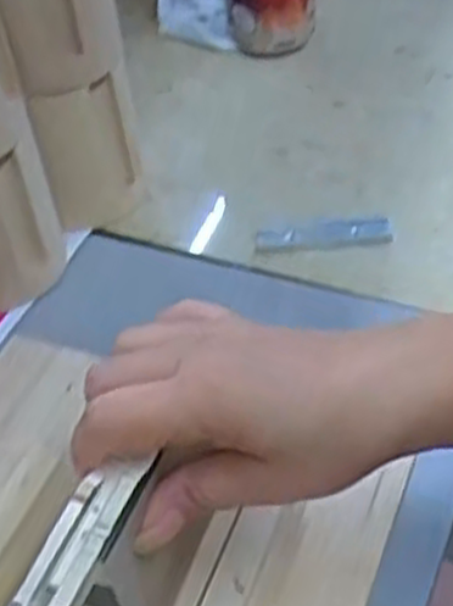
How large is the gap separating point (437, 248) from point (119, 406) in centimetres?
28.4

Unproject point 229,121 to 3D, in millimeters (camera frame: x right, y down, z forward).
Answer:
(2, -124, 641)

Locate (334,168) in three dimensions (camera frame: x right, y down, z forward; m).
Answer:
(0.069, -0.085, 0.596)

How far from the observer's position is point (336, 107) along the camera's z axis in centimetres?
65.3

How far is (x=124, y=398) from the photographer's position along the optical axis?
1.024 feet

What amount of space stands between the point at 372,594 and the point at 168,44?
1.560 feet

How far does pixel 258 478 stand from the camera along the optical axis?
31.3 centimetres

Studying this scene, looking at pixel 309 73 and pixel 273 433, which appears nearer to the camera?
pixel 273 433

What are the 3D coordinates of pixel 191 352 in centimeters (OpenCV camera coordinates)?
(-1.1, 1.6, 31.8)

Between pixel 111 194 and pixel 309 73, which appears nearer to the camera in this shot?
pixel 111 194

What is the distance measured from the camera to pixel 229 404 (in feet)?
0.997

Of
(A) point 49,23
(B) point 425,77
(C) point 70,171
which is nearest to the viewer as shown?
(A) point 49,23

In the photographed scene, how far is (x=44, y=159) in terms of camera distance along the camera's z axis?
0.527 m

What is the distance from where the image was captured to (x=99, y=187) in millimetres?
567

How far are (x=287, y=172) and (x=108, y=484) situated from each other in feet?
1.104

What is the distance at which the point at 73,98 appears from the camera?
1.707 feet

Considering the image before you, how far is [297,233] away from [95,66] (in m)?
0.150

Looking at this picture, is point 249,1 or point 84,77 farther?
point 249,1

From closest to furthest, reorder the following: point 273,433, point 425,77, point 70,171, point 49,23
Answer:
point 273,433, point 49,23, point 70,171, point 425,77

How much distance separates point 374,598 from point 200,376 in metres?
0.136

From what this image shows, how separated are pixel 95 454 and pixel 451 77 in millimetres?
432

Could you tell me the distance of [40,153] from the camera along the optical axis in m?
0.523

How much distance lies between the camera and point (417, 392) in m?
0.302
